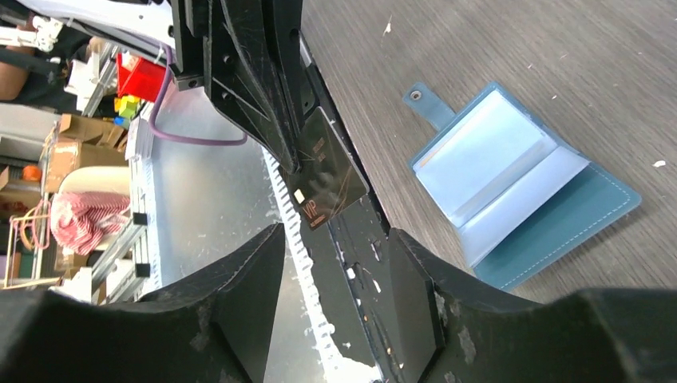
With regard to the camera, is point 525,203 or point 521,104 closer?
point 525,203

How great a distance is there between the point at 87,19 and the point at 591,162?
0.521m

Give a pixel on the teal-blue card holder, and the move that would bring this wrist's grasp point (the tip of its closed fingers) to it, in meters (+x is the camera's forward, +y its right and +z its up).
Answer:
(519, 187), offset (0.101, 0.134, 0.020)

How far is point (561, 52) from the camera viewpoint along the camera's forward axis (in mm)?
263

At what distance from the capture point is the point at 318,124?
0.206 metres

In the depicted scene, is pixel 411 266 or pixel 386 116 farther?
pixel 386 116

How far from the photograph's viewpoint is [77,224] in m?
1.345

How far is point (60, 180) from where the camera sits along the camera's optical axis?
102.00 inches

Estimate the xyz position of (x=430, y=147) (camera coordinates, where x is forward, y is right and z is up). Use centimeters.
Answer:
(31.8, 8.3, 4.2)

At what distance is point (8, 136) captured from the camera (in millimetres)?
3130

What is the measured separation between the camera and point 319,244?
38.8 centimetres

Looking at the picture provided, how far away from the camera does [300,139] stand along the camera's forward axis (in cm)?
21.6

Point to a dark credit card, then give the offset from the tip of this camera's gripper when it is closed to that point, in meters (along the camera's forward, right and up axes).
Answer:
(326, 171), offset (0.053, -0.005, 0.029)

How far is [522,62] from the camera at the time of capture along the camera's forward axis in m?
0.281

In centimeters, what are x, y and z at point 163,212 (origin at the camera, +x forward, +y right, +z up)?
(67.7, -34.9, -3.9)

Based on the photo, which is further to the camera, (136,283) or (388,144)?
(136,283)

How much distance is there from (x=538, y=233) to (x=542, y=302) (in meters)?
0.058

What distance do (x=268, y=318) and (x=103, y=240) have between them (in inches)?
63.02

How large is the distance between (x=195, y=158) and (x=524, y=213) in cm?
56.4
